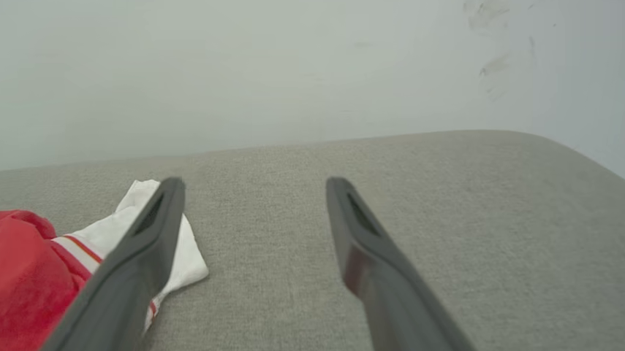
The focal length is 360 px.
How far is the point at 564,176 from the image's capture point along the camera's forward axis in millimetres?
361

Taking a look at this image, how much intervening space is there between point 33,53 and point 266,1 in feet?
1.214

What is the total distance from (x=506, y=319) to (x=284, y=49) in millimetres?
444

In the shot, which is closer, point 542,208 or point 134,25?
point 542,208

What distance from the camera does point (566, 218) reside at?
302 mm

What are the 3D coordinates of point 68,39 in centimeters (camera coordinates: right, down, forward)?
(-36.8, -20.9, 48.0)

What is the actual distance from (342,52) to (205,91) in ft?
0.724

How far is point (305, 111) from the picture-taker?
591 millimetres

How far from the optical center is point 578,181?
0.354 metres

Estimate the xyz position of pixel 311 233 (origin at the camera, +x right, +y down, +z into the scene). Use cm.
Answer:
(-0.2, 4.4, 27.2)

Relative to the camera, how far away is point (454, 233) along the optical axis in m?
0.282

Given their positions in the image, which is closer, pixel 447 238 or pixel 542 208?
pixel 447 238

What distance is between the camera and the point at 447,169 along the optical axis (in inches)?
14.41

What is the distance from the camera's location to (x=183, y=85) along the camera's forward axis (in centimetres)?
54.1

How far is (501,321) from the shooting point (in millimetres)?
220

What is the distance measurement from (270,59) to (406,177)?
0.996ft

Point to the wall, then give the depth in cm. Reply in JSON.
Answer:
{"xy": [223, 18], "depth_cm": 50.2}

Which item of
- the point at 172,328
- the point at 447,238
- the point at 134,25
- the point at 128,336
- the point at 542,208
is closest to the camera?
the point at 128,336
